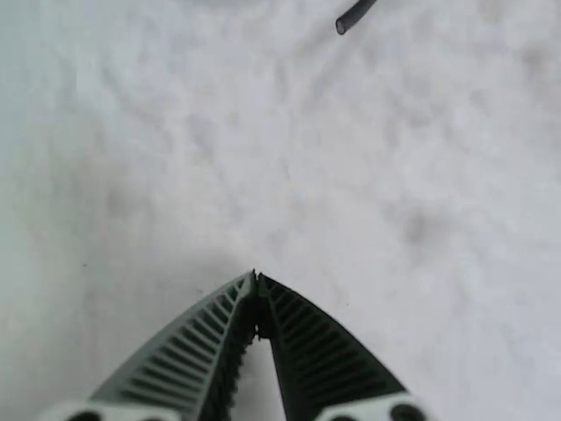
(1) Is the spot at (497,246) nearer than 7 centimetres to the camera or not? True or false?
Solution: false
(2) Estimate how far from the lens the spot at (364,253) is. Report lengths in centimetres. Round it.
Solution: about 14 centimetres
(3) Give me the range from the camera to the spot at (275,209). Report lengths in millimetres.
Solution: about 144 millimetres
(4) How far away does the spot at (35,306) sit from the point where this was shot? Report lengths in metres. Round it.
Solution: about 0.16 metres
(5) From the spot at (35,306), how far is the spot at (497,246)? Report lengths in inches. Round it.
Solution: about 7 inches
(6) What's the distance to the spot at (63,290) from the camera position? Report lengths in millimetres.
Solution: about 156 millimetres
